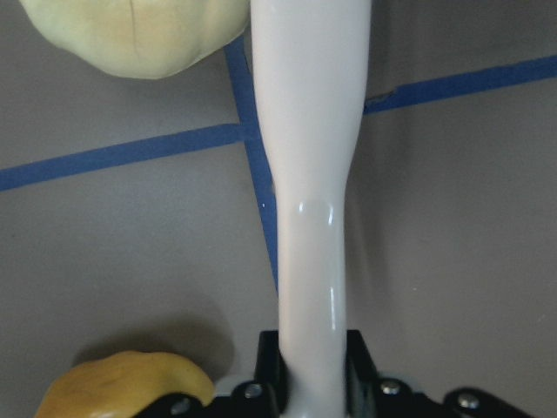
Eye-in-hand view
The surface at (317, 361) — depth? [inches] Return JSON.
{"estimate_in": 5.1}
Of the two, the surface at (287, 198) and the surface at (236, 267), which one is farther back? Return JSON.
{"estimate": "surface at (236, 267)"}
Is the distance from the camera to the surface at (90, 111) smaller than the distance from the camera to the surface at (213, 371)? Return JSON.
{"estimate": true}
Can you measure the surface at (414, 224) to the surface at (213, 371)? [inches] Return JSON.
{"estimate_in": 5.6}
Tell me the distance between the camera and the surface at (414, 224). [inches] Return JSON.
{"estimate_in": 8.3}
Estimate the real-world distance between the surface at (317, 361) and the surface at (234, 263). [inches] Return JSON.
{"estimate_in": 3.7}
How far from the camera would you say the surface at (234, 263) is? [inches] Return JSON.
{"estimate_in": 8.4}
